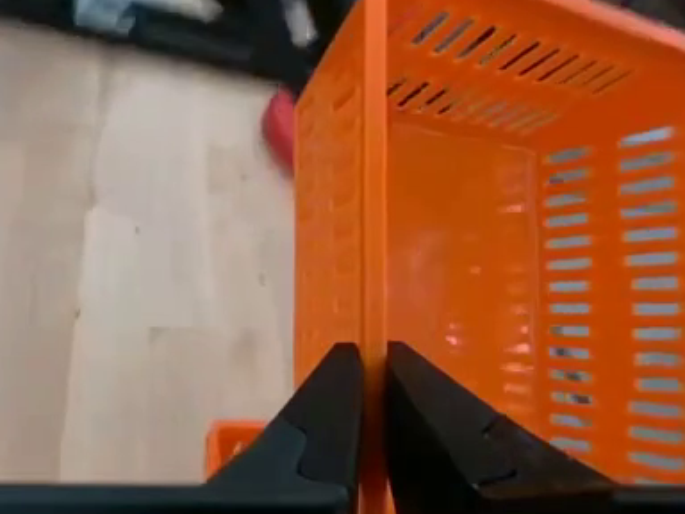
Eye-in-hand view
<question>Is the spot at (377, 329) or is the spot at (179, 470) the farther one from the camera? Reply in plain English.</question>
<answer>Checking the spot at (377, 329) against the spot at (179, 470), the farther from the camera turns out to be the spot at (179, 470).</answer>
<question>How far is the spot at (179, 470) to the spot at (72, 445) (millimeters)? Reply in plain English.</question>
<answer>distance from the spot at (179, 470) to the spot at (72, 445) is roughly 61 mm</answer>
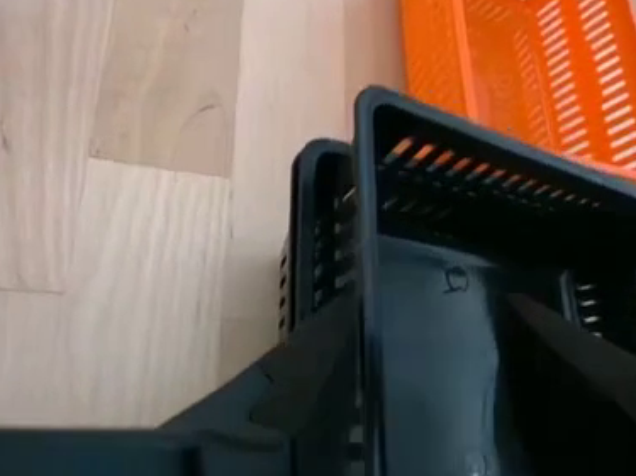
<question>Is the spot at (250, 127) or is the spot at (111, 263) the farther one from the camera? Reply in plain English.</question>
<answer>Checking the spot at (250, 127) against the spot at (111, 263), the farther from the camera turns out to be the spot at (250, 127).</answer>
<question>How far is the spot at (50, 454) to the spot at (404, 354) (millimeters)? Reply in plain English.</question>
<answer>distance from the spot at (50, 454) to the spot at (404, 354) is roughly 137 mm</answer>
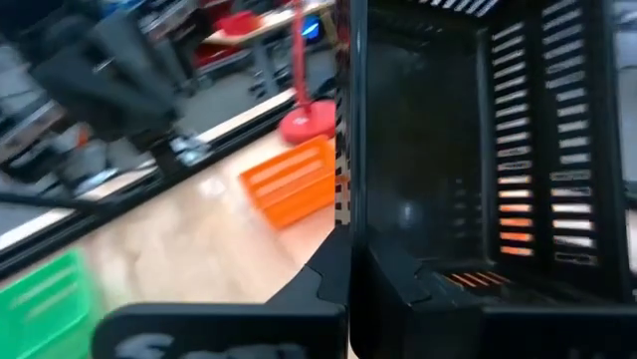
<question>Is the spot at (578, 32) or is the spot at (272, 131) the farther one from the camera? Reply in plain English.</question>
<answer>Checking the spot at (578, 32) against the spot at (272, 131), the farther from the camera turns out to be the spot at (272, 131).</answer>
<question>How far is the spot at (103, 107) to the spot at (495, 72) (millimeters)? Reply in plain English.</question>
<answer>distance from the spot at (103, 107) to the spot at (495, 72) is roughly 237 mm</answer>
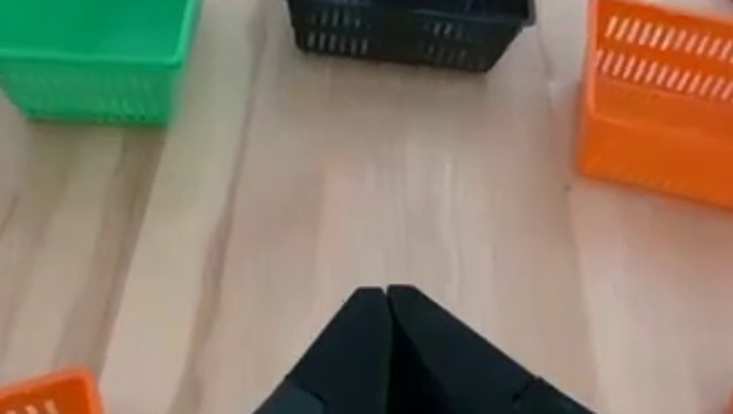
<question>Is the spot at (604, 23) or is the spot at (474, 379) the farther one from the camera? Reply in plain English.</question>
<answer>Checking the spot at (604, 23) against the spot at (474, 379), the farther from the camera turns out to be the spot at (604, 23).</answer>
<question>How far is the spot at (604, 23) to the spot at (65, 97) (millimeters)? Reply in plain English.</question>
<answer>distance from the spot at (604, 23) to the spot at (65, 97) is roughly 322 mm</answer>
